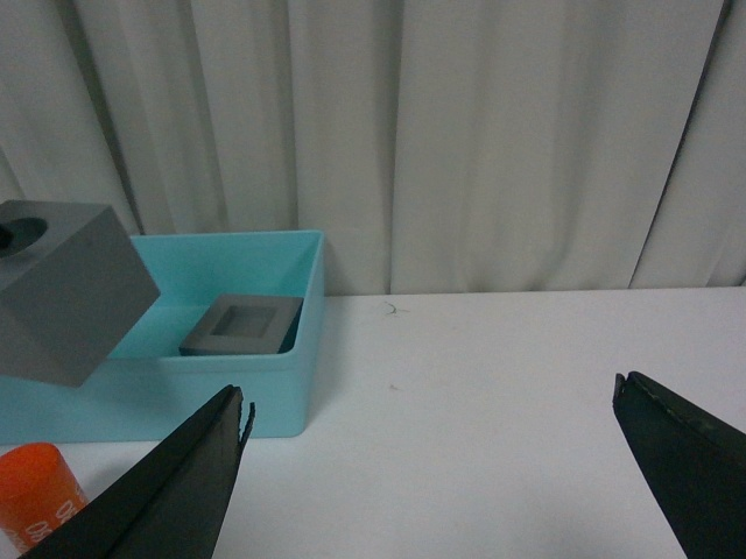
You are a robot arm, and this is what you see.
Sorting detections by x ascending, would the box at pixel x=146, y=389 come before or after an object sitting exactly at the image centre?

before

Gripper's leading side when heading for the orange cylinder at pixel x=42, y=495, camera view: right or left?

left

